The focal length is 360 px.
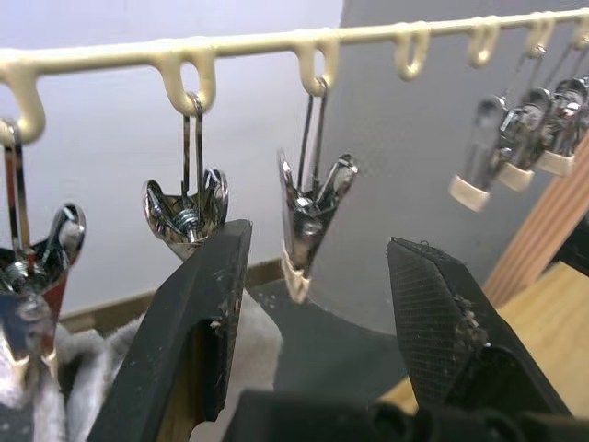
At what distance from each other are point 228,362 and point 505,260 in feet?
1.699

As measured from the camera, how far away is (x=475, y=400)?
0.216ft

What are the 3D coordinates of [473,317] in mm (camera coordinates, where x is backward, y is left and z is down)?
(-66, -33, 18)

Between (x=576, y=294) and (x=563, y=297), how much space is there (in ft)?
0.066

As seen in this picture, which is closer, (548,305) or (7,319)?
(7,319)

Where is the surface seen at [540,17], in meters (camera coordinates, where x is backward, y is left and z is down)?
(-0.167, -0.116, -0.095)

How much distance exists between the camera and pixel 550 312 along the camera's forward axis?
0.380 meters

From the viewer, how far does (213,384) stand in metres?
0.069

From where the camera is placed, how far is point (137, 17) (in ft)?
1.769

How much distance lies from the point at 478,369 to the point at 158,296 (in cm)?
6.2

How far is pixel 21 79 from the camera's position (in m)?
0.093

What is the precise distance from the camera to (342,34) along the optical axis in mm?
126

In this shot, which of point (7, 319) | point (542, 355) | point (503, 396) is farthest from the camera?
point (542, 355)

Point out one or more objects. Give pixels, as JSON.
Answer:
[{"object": "bare clip", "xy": [307, 222]}]

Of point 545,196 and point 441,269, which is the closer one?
point 441,269

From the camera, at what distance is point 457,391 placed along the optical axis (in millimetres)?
67

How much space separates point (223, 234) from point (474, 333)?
0.192 feet

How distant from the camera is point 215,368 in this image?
0.067 meters
